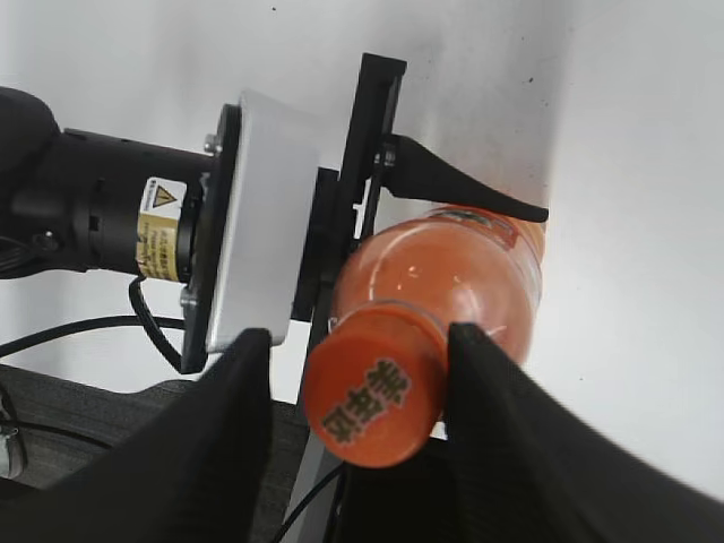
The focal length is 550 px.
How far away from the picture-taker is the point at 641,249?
1.043 ft

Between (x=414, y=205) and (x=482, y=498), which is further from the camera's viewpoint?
(x=414, y=205)

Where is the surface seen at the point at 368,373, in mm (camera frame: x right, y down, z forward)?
(1, 25, 112)

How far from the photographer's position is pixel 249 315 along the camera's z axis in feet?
0.515

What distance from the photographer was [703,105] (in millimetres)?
293

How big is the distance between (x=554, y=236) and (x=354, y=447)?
24.8 cm

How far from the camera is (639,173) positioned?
31.0 centimetres

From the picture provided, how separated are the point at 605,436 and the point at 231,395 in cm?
32.3

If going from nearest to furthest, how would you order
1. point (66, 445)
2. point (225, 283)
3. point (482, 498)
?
point (482, 498), point (225, 283), point (66, 445)

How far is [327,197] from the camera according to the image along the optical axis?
0.216 meters

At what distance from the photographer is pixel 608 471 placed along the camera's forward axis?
2.71 inches

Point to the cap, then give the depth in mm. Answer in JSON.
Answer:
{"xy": [376, 394], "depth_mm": 112}

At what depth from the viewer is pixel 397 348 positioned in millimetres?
111

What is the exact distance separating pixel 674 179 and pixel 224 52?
28.1 cm

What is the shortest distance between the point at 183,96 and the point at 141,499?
355 mm

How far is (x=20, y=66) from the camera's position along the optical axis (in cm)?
40.8

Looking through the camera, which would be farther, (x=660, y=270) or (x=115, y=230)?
(x=660, y=270)

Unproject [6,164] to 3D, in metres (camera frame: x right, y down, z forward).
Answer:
(-0.129, -0.031, 0.202)
